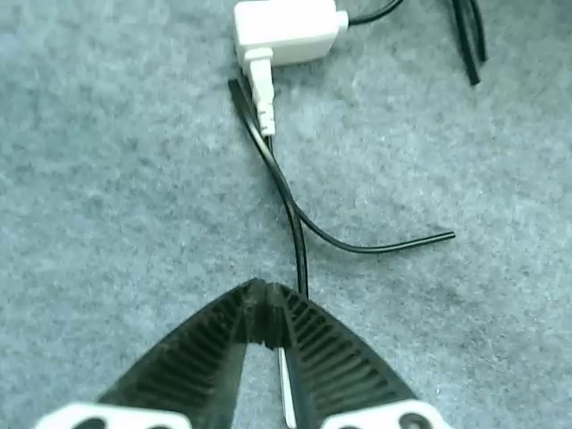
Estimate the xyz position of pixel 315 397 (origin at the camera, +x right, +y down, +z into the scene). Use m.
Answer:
(0.004, 0.037, 0.082)

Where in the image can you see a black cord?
(294, 222)

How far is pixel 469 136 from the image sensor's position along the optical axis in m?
0.227

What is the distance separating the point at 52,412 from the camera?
0.206 metres

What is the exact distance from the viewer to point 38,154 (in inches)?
7.98

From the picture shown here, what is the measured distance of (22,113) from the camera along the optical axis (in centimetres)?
20.1

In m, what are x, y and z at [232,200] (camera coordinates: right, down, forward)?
(-0.033, -0.008, 0.214)

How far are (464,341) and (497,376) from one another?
28mm

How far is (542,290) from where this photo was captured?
23.1 cm

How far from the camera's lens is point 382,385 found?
85mm

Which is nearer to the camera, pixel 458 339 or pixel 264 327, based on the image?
pixel 264 327

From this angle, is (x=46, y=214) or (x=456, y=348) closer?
(x=46, y=214)

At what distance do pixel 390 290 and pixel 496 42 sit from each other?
15.2cm

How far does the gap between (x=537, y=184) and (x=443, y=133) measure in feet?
0.205

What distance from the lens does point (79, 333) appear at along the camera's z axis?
207 mm

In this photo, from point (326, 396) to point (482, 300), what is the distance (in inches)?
6.92

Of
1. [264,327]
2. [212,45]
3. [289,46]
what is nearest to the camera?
[264,327]

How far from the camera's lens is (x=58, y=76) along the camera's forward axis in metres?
0.202
